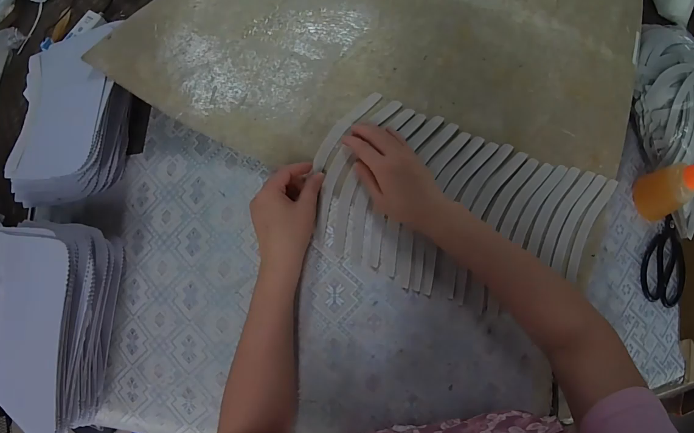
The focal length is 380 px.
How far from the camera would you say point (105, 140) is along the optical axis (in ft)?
1.496

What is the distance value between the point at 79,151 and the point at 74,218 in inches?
6.90

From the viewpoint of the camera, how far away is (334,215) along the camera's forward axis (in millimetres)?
468

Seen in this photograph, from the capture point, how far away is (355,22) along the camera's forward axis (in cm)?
52.0

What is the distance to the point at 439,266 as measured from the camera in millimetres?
443

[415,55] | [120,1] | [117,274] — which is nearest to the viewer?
[117,274]

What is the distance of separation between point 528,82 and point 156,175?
56.1 centimetres

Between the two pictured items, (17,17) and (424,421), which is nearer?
(424,421)

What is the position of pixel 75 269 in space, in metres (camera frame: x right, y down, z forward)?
(-0.316, 0.065, 0.353)

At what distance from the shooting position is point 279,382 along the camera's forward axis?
38.6 centimetres

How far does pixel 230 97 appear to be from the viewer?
489 mm

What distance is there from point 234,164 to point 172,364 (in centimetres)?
29.0

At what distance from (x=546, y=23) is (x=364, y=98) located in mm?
314

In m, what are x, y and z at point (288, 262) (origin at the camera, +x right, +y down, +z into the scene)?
(-0.062, 0.049, 0.399)

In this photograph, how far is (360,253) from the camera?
45.8 cm

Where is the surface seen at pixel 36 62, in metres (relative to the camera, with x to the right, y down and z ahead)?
(-0.523, -0.268, 0.436)

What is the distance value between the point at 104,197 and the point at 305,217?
0.347 meters

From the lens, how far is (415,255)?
44.9cm

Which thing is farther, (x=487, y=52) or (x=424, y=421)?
(x=487, y=52)

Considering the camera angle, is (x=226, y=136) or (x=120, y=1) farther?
(x=120, y=1)

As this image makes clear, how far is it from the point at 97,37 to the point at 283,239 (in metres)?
0.453

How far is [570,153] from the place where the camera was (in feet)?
1.492

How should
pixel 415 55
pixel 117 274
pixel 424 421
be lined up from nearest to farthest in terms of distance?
1. pixel 424 421
2. pixel 117 274
3. pixel 415 55
